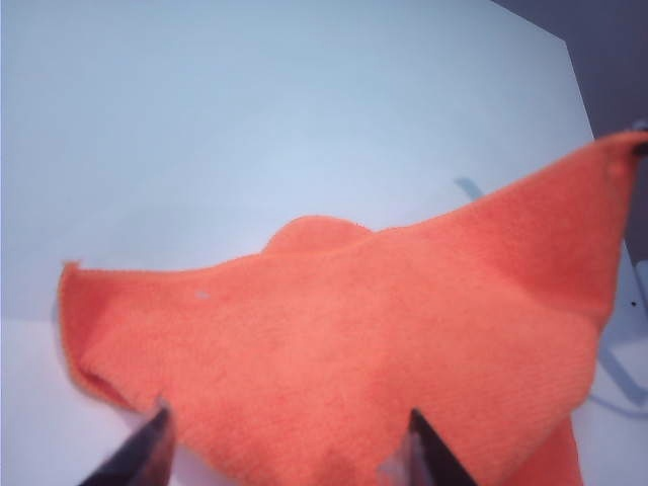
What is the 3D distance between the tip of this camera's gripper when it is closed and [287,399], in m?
0.063

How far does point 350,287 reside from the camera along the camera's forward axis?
20.2 centimetres

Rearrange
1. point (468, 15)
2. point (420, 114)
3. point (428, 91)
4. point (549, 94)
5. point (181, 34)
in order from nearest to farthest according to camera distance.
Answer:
point (181, 34) < point (420, 114) < point (428, 91) < point (549, 94) < point (468, 15)

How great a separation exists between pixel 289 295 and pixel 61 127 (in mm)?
154

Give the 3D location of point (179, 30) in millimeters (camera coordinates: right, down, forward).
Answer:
(-116, -162, 351)

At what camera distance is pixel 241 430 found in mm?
146

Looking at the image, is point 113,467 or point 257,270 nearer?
point 113,467

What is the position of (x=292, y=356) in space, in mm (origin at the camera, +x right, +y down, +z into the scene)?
(-15, 42, 169)

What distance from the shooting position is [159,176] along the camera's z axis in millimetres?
241

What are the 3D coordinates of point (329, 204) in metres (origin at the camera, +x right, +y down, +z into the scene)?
(-0.002, -0.024, 0.279)

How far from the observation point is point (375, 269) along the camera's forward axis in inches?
8.34

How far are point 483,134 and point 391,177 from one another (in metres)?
0.158

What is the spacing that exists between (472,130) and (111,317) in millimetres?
361

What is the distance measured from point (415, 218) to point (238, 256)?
0.425 feet

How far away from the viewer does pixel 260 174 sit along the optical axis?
0.273 meters

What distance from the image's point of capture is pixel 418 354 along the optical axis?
0.183 m

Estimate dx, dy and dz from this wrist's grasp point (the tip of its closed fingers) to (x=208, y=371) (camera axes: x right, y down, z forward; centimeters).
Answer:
(-3.3, 0.6, 6.3)

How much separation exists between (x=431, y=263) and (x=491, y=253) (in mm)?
31

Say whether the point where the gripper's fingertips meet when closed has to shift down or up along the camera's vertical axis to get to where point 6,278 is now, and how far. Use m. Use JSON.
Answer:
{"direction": "up", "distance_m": 0.025}

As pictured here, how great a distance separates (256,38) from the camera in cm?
39.0

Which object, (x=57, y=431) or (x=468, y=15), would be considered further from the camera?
(x=468, y=15)

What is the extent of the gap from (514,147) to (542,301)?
25.0cm

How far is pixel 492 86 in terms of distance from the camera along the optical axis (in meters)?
0.531

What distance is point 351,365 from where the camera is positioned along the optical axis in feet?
0.566

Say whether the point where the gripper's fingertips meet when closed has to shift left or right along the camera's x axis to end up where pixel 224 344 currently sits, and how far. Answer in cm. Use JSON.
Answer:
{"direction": "left", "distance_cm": 3.0}

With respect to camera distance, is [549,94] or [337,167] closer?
[337,167]

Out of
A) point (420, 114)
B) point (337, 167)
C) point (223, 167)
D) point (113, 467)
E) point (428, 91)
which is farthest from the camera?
point (428, 91)
